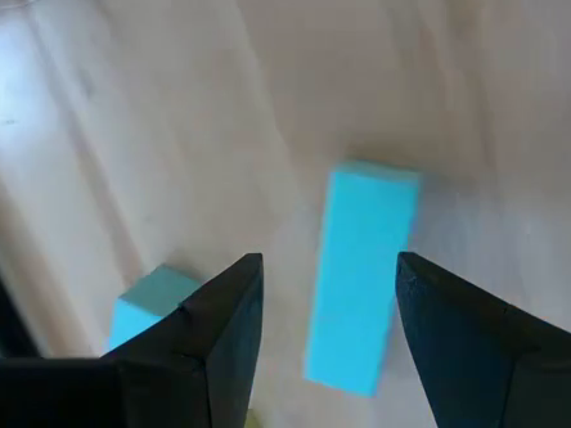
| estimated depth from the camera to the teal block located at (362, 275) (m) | 0.138 |
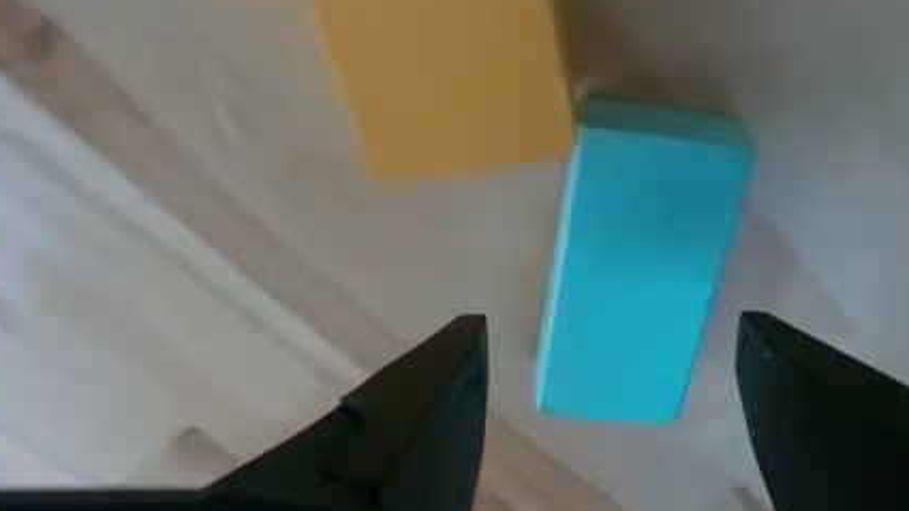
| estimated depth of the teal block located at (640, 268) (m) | 0.121 |
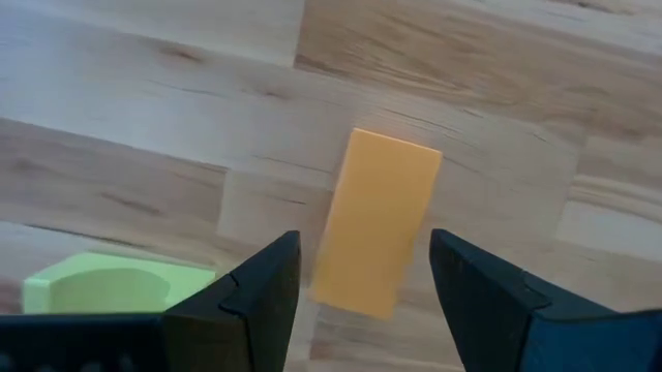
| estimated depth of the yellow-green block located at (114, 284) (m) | 0.133 |
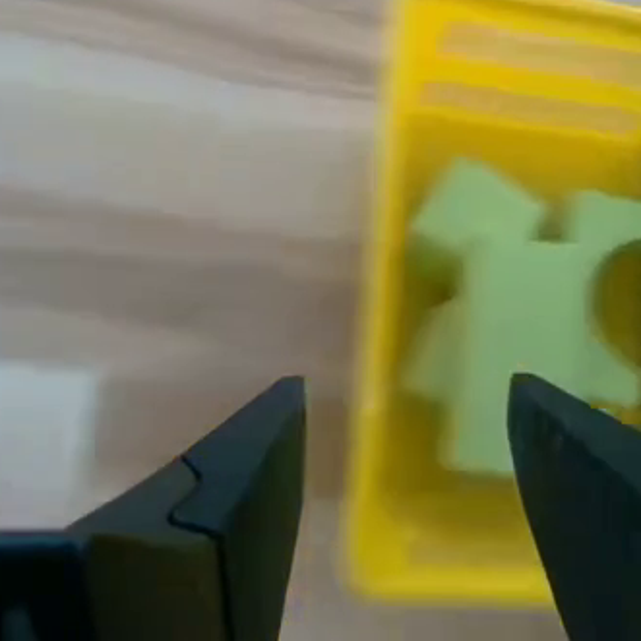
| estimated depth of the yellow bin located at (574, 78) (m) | 0.193 |
